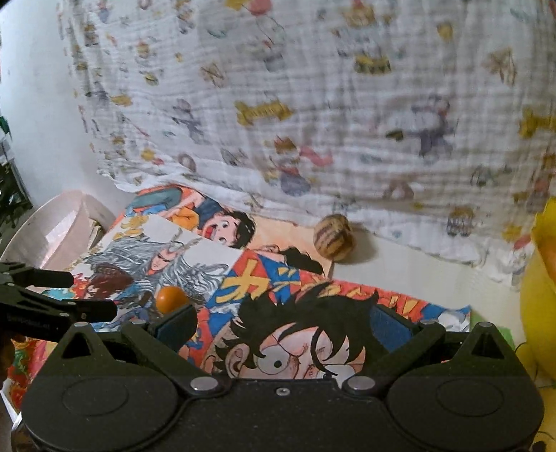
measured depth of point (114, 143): 47.7 centimetres
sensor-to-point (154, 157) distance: 44.8 centimetres
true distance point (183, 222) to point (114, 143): 28.7 centimetres
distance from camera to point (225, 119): 32.0 centimetres
